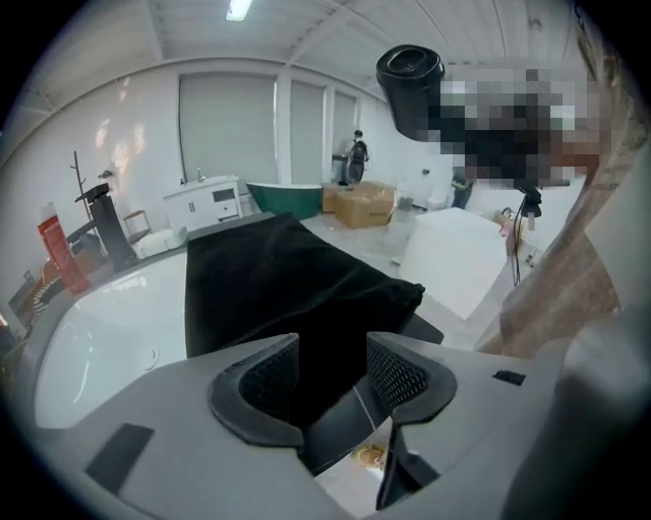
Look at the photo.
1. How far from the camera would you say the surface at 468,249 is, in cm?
about 87.6 cm
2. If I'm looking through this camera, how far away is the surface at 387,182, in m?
about 4.200 m
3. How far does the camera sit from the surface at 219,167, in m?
about 1.938 m
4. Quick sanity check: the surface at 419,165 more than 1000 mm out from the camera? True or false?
true
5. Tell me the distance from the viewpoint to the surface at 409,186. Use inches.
about 146.8 in
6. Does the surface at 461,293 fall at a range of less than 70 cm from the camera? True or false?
false
